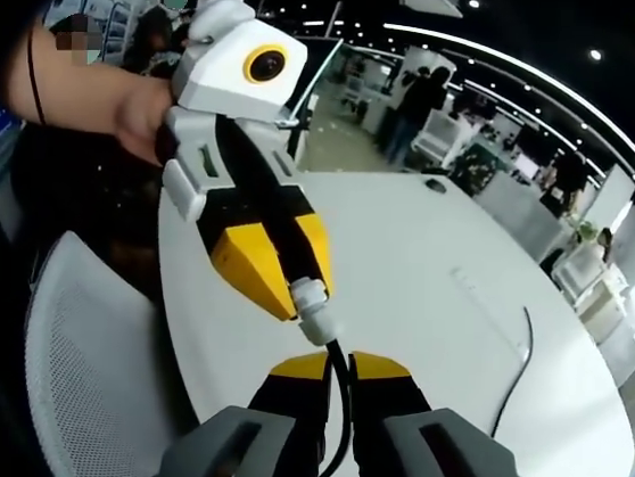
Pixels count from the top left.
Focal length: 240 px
**Tell me if the spot at pixel (452,385) is nearer to the camera than 0.2 m. Yes or no?**
no

**how far between the spot at pixel (368,230) and the spot at pixel (274,66)
Use m.**
about 0.463 m

**So which is further, the spot at pixel (368,230) or the spot at pixel (200,280)?**
the spot at pixel (368,230)

**Say the depth of the spot at pixel (430,375). Use m.**
about 0.308 m

**quick q: the spot at pixel (274,66) farther from cam than the spot at pixel (439,124)? Yes or no?**
no

